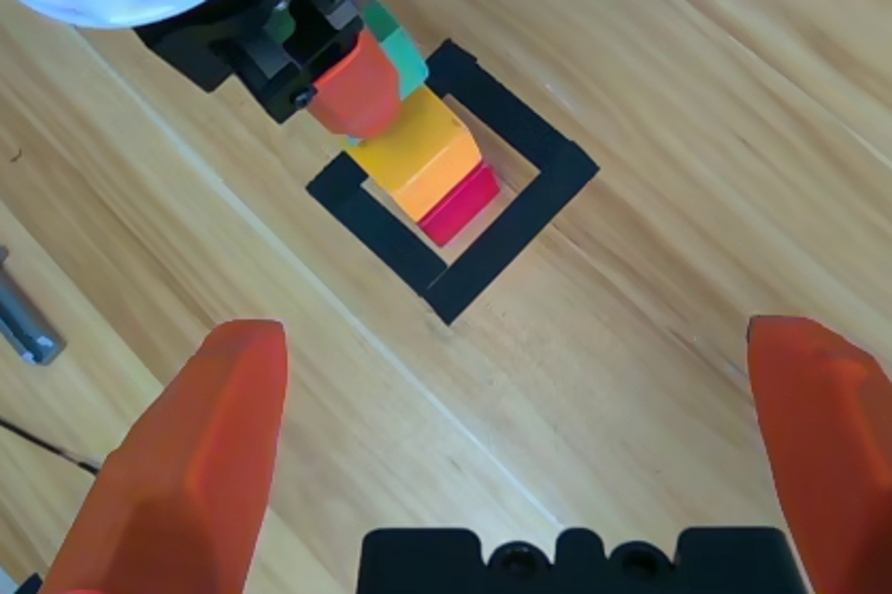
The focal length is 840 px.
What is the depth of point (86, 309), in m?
0.423
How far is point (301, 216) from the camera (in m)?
0.411
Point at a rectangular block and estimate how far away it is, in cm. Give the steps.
Location: (426, 154)
Edge pixels: (381, 186), (456, 119)
Apparent size = √((456 − 381)² + (186 − 119)²) = 101 px
Physical size ≈ 3.8 cm
Distance from the camera = focal length × physical size ÷ apparent size = 840 × 3.8 ÷ 101 = 31.6 cm
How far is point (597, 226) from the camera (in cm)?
38.6
